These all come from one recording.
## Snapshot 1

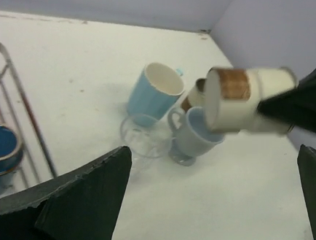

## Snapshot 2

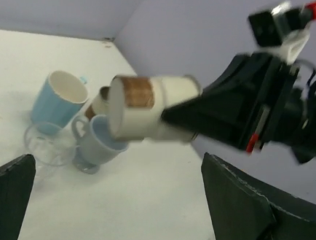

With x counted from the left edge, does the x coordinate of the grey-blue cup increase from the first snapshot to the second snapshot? no
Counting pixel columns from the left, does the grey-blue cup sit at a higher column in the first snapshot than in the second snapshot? yes
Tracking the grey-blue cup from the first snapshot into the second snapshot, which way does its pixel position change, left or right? left
